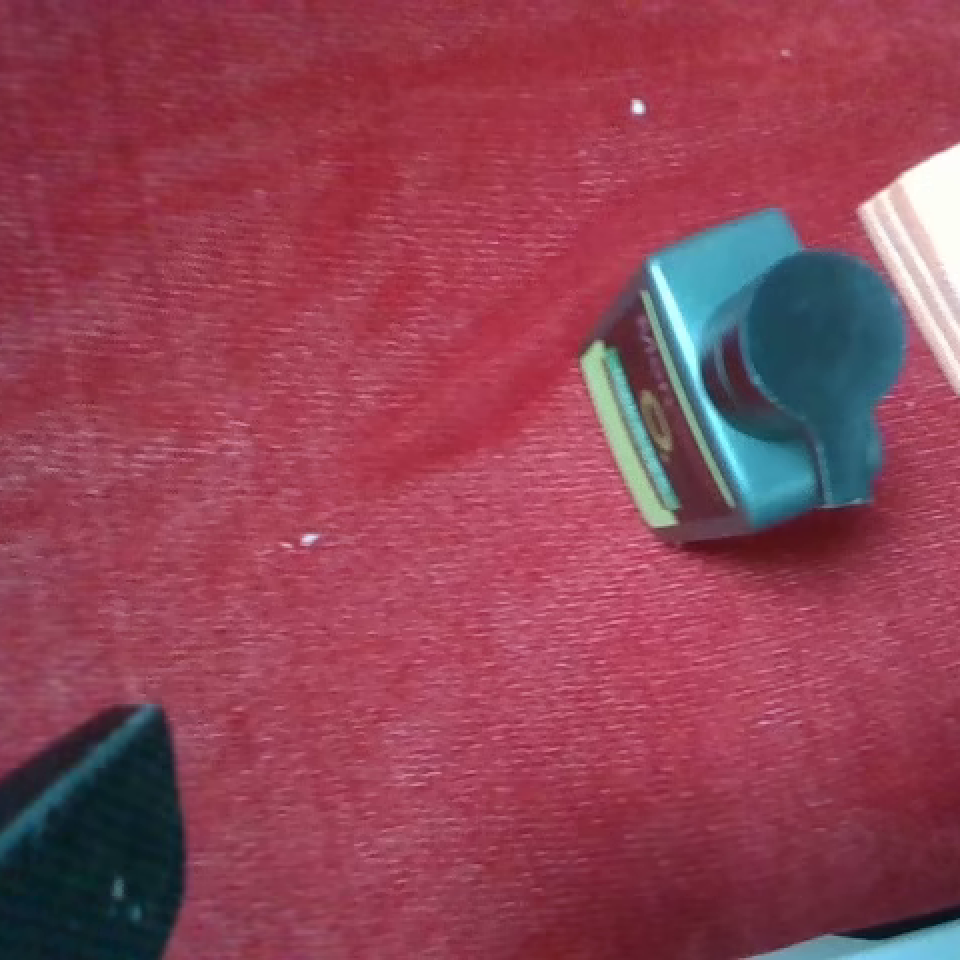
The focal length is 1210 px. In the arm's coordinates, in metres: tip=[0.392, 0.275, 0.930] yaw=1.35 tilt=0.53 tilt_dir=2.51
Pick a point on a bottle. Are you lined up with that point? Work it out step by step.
Bottle: at (741, 365)
Where the gripper would land: (453, 656)
Gap right in the image ~ 0.039 m
Gap up in the image ~ 0.059 m
Image right, in the arm's axes = (cos(yaw), sin(yaw)) = (cos(1.35), sin(1.35)) = (0.219, 0.976)
Image up, in the arm's axes = (-sin(yaw), cos(yaw)) = (-0.976, 0.219)
Move = gap right * image right + gap up * image up = 0.039 * (0.219, 0.976) + 0.059 * (-0.976, 0.219) = (-0.049, 0.051) m
New position = tip + move = (0.392, 0.275) + (-0.049, 0.051) = (0.343, 0.326) m
Length of the move = sqrt((-0.049)**2 + 0.051**2) = 0.071 m
Lined up (within 0.02 m)? 0.071 >= 0.02, so no
